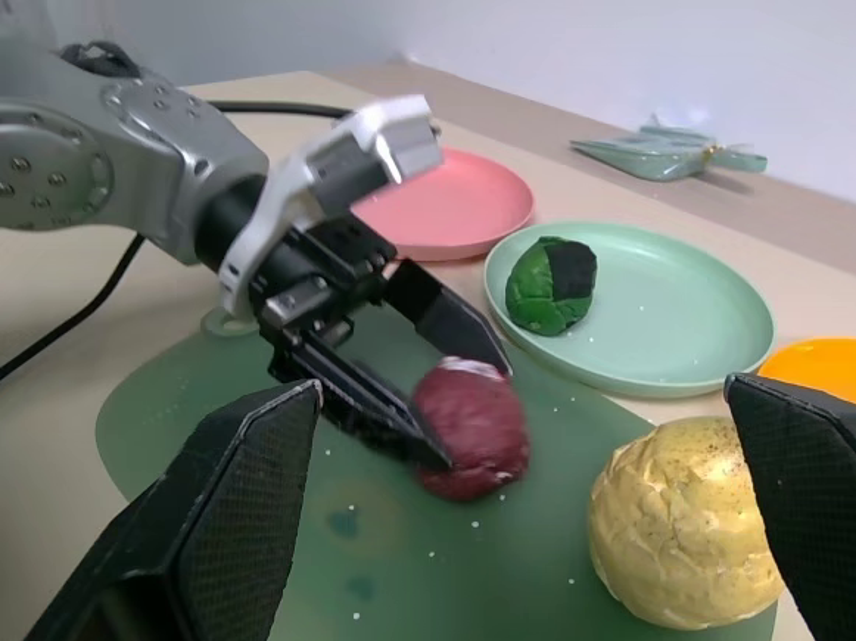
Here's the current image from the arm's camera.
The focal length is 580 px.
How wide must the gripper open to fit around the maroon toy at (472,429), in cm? 4.3 centimetres
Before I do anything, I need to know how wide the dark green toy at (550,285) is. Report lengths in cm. 5.3 centimetres
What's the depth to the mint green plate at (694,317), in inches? 15.7 inches
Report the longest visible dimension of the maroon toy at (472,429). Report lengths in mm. 61 millimetres
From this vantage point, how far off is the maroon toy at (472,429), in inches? 9.4 inches
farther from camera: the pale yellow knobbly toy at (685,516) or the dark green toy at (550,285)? the dark green toy
